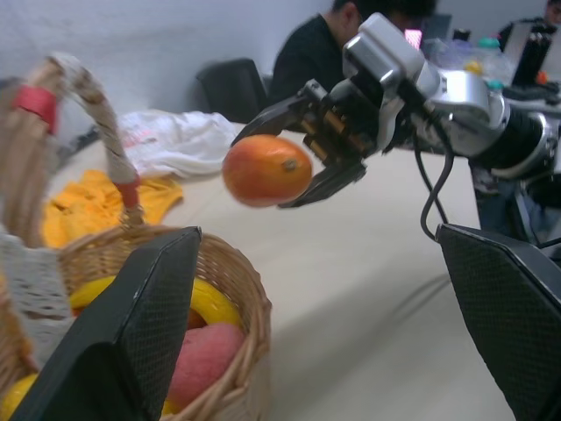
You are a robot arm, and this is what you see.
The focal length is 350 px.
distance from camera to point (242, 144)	21.5 centimeters
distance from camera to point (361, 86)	23.9 centimeters
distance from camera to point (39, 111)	12.9 centimeters
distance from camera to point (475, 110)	27.8 centimeters
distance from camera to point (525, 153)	30.3 centimeters
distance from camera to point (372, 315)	36.3 centimeters
